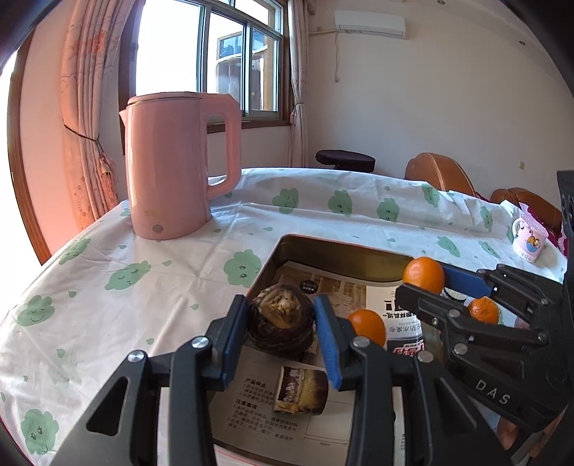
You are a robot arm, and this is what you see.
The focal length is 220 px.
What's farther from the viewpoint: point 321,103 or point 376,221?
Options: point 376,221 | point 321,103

point 321,103

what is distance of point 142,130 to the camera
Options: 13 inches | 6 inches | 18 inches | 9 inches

9 inches

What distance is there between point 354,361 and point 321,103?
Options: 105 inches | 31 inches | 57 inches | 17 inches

105 inches

